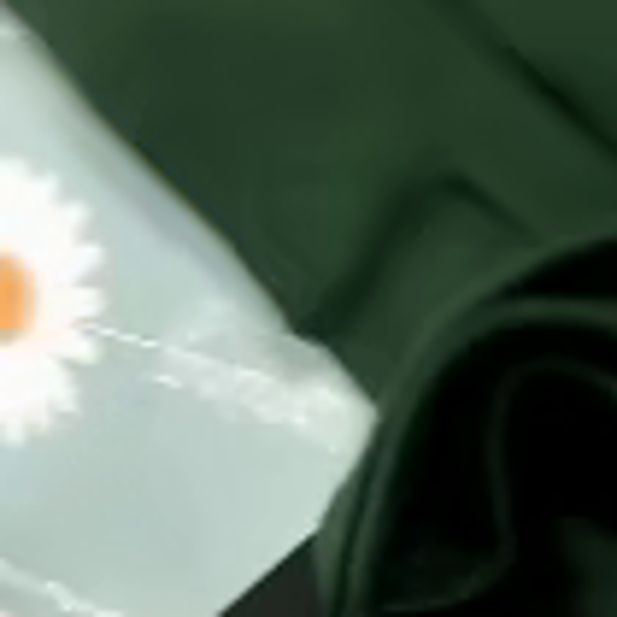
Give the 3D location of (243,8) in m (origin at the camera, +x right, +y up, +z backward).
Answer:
(-0.023, 0.107, -0.479)

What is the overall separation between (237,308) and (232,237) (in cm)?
3.0

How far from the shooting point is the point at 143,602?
53.4cm

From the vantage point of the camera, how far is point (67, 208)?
1.830 feet

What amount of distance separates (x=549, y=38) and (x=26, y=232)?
258 mm

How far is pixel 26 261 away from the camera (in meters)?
0.575

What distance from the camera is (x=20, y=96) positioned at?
22.66 inches

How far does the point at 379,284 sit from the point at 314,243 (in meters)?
0.029

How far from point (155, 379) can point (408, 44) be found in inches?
6.75

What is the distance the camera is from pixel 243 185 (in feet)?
1.569

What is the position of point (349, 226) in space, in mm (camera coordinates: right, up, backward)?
(14, 27, -448)

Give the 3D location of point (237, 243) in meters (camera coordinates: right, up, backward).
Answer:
(-0.025, 0.023, -0.483)

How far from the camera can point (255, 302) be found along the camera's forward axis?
49.2 cm

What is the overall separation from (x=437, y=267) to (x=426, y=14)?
83mm

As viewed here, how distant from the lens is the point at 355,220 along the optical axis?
17.57 inches

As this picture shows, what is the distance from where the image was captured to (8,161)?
1.908ft

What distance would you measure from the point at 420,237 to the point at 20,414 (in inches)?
8.86

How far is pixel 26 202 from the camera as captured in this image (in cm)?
57.4
